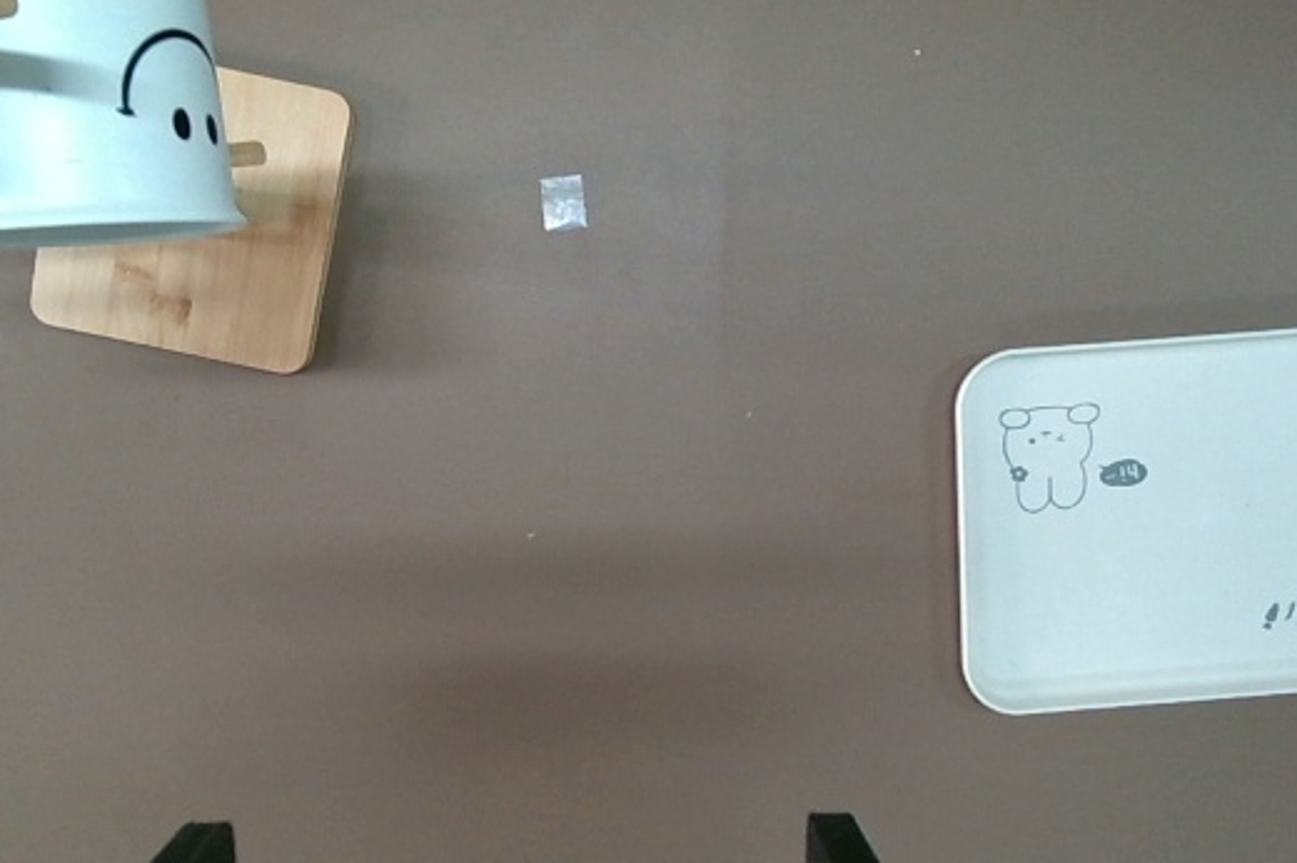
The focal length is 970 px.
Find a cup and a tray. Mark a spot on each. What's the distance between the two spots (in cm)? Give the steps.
Cup: pixel (68, 125), depth ~ 27.1 cm
Tray: pixel (1171, 507), depth ~ 57.8 cm
Offset in the image plane ~ 51.1 cm
Depth offset = 57.8 - 27.1 = 30.7 cm
Distance = sqrt(offset in the image plane**2 + depth offset**2) = sqrt(51.1**2 + 30.7**2) = 59.6 cm
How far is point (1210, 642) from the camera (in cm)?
58.8
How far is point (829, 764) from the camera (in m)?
0.596
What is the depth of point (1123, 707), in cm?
59.2
